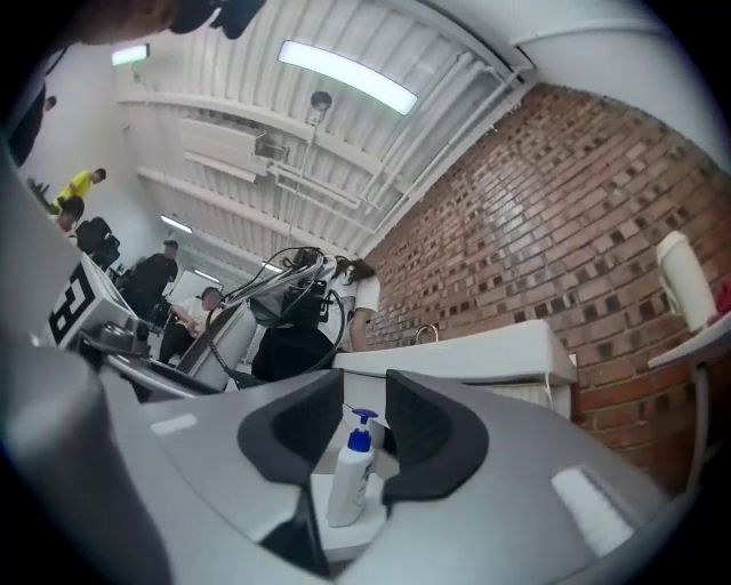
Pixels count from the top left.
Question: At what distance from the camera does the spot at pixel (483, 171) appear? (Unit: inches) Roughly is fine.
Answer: That's 36 in.

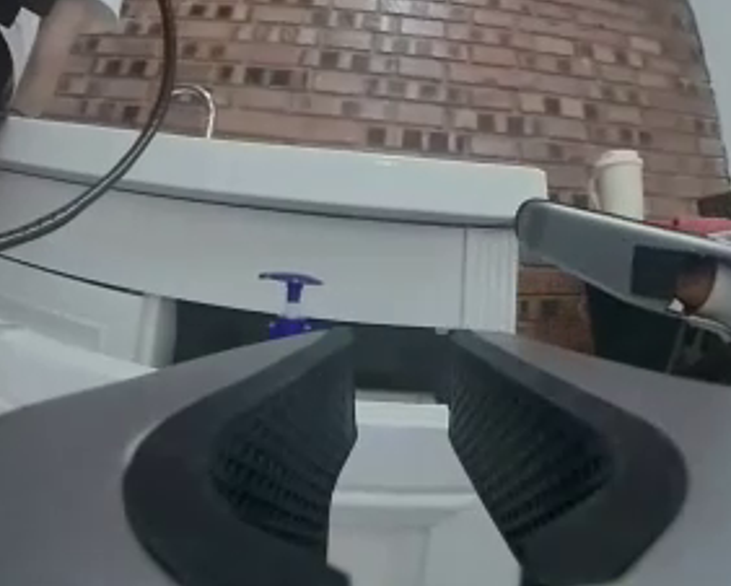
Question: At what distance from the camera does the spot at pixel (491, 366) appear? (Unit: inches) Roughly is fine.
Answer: That's 4 in.

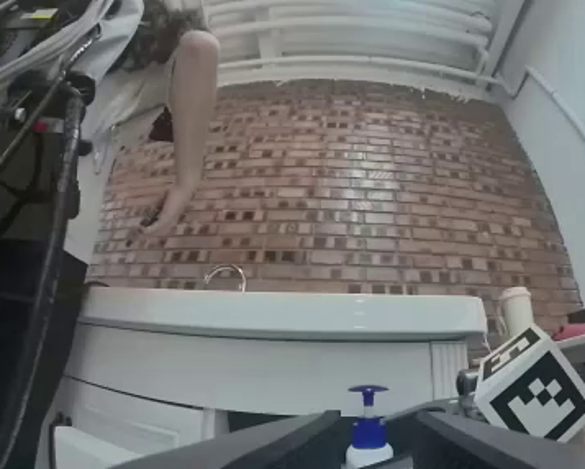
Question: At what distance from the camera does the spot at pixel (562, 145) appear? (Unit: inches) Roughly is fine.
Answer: That's 32 in.

